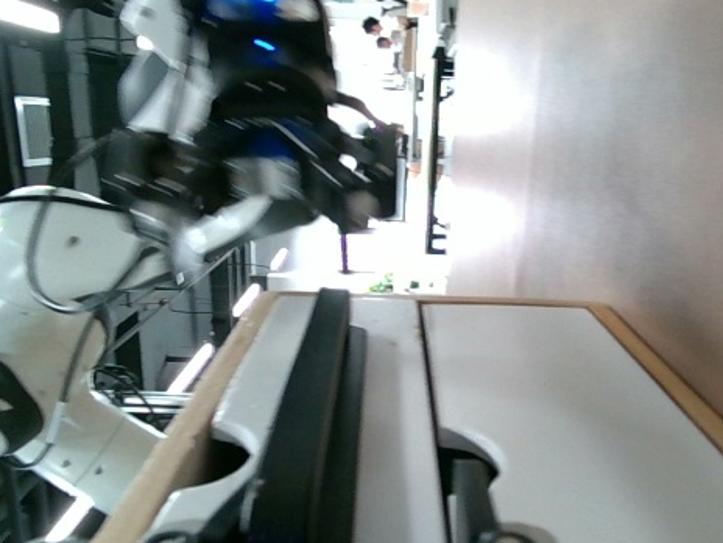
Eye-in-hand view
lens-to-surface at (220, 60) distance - 33.4 centimetres
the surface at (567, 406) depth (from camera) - 21.3 centimetres
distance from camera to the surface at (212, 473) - 20.2 centimetres
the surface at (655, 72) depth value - 27.8 centimetres
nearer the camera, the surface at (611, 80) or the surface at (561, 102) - the surface at (611, 80)
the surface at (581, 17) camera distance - 39.5 centimetres
